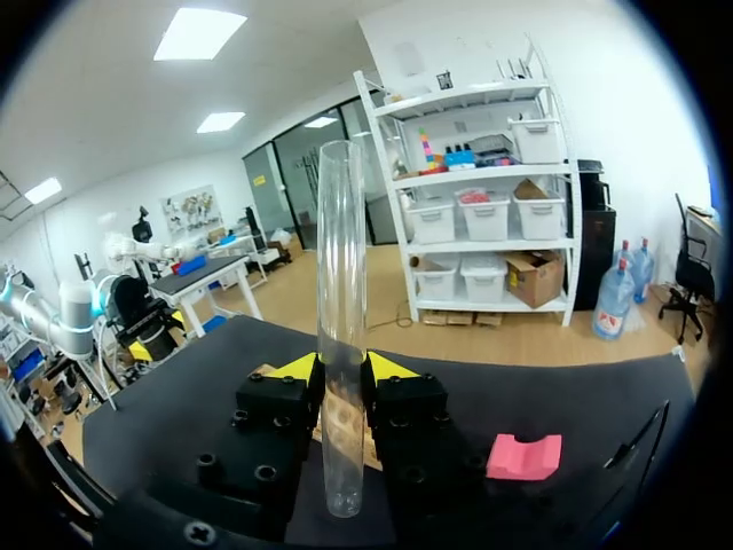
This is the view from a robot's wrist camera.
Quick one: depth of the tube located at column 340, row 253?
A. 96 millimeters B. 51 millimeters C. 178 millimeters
A
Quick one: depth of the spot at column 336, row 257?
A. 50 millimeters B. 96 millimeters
B
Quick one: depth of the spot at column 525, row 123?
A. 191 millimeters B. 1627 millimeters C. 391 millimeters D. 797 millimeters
D
